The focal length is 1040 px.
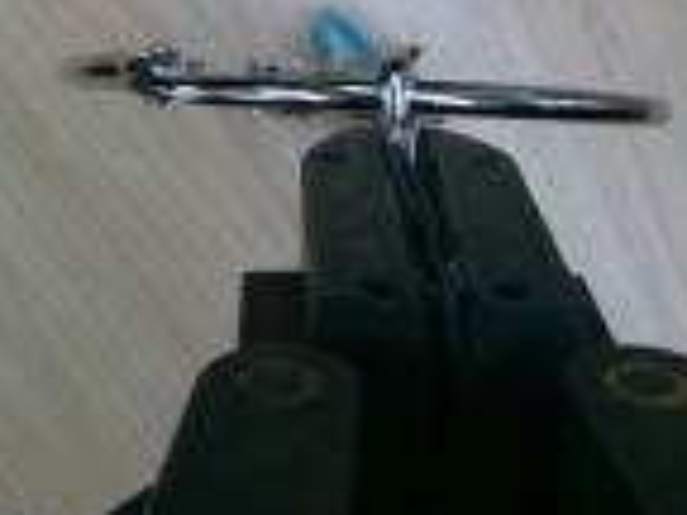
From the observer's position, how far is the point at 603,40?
0.955 ft

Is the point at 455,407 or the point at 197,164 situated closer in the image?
the point at 455,407

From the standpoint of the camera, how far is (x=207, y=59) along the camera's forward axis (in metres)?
0.283

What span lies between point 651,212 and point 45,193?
0.172 m

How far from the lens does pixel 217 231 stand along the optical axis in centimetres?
29.2

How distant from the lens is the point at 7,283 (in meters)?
0.290

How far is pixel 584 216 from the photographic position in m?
0.301

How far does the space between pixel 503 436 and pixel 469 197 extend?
0.99 inches

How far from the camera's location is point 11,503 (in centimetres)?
30.2

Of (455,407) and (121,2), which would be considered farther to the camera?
(121,2)

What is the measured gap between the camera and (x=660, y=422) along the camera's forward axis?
2.73 inches

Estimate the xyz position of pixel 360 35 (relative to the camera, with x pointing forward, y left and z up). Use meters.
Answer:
(0.285, -0.004, 0.062)

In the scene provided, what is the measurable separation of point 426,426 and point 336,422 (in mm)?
15

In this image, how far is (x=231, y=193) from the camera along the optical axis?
291 millimetres

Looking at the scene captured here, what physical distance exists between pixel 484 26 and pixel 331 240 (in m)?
0.211

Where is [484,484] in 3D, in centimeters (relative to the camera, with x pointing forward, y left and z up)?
(8.3, -1.1, -1.7)
